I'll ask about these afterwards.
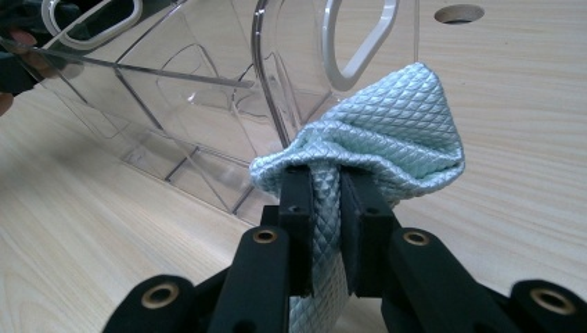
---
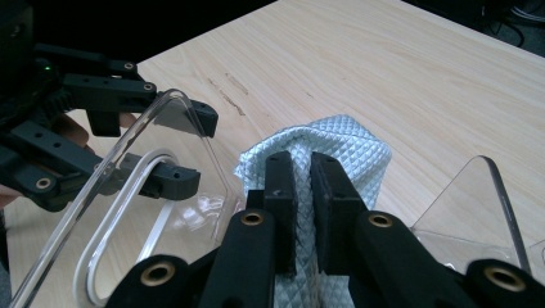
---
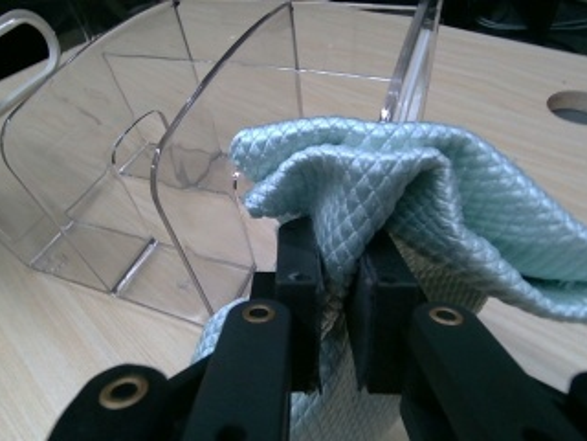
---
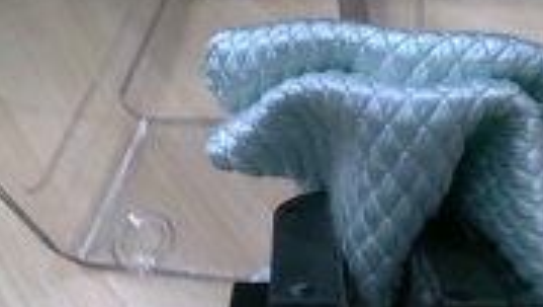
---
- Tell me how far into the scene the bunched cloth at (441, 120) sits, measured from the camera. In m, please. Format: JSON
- {"estimate_m": 0.081}
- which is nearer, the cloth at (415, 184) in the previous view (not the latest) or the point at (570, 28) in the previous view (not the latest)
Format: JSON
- {"estimate": "cloth at (415, 184) in the previous view (not the latest)"}
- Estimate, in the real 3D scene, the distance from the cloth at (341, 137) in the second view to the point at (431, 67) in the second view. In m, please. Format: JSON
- {"estimate_m": 0.310}
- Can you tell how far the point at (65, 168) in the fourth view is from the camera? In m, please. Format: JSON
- {"estimate_m": 0.185}
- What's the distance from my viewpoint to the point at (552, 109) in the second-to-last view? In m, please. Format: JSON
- {"estimate_m": 0.341}
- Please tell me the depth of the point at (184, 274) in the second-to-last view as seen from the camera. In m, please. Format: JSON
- {"estimate_m": 0.261}
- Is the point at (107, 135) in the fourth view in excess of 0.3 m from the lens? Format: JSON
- {"estimate": false}
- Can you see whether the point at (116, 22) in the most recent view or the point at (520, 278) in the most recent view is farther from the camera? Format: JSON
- {"estimate": "point at (116, 22) in the most recent view"}
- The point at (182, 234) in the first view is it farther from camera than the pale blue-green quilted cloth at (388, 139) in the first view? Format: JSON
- {"estimate": true}
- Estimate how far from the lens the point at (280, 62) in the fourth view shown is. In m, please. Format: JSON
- {"estimate_m": 0.094}
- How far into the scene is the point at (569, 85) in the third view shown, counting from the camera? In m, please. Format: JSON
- {"estimate_m": 0.349}
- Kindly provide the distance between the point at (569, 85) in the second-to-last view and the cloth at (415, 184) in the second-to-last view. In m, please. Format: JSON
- {"estimate_m": 0.356}
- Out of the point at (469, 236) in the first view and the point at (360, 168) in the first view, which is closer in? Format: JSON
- {"estimate": "point at (360, 168) in the first view"}
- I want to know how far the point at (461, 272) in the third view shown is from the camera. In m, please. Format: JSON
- {"estimate_m": 0.092}
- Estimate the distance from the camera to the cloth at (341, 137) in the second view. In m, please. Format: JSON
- {"estimate_m": 0.122}
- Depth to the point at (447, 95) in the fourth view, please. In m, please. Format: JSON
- {"estimate_m": 0.081}
